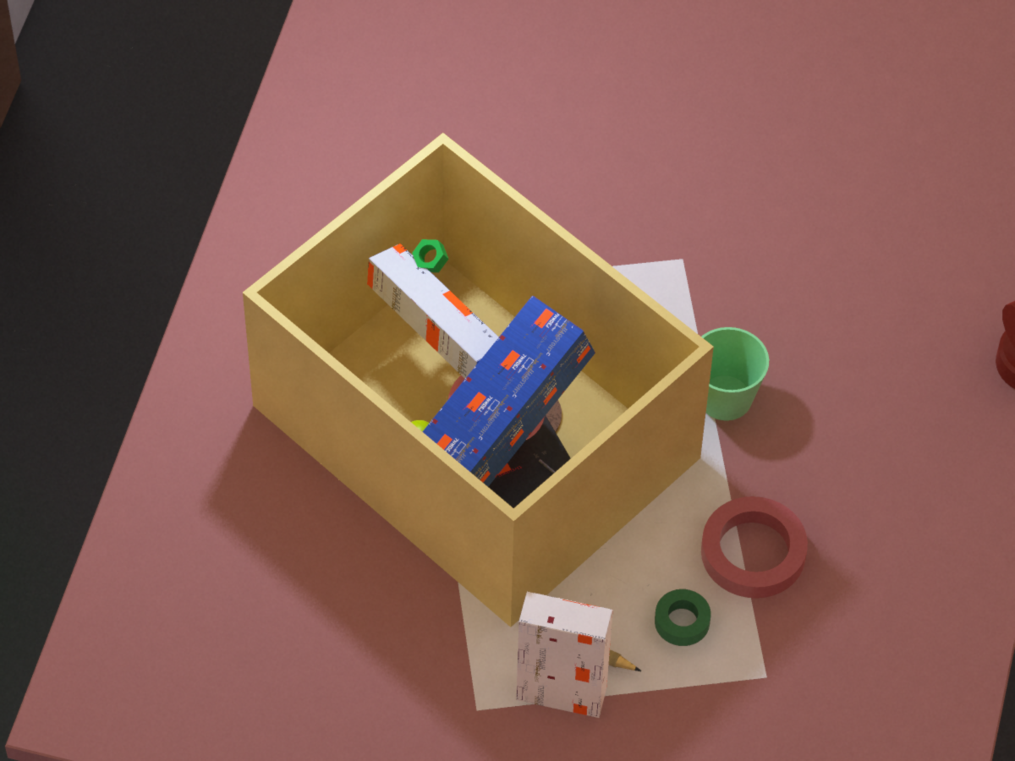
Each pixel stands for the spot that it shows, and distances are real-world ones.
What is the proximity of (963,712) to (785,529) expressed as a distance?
0.909 feet

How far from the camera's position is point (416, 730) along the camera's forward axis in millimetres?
3473

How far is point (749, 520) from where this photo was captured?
3614 millimetres

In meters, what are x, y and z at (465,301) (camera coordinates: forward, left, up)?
(3.771, 0.048, 0.090)

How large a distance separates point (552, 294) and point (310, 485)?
13.33 inches

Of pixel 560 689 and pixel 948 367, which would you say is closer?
pixel 560 689

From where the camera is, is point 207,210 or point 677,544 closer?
point 677,544

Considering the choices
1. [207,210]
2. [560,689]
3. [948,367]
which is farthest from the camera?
[207,210]

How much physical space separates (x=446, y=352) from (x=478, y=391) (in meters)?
0.093

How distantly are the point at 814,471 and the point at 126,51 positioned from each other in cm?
187.8

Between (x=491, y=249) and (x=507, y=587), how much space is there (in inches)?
16.69

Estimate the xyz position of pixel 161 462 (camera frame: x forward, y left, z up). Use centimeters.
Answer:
(365.1, 38.0, -9.0)

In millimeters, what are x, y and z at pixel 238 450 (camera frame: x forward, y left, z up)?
(3661, 296, -77)

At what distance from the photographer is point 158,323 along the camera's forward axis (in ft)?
16.028

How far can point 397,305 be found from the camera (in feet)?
11.817

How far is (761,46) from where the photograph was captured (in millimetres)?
3986

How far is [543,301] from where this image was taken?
144.96 inches

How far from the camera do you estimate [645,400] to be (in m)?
3.441

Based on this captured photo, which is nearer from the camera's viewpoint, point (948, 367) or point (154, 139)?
point (948, 367)

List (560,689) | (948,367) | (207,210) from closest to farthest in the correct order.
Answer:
(560,689)
(948,367)
(207,210)

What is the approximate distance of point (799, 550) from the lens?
3571mm

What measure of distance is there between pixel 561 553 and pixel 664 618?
0.130 m

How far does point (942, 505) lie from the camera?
363.4 centimetres
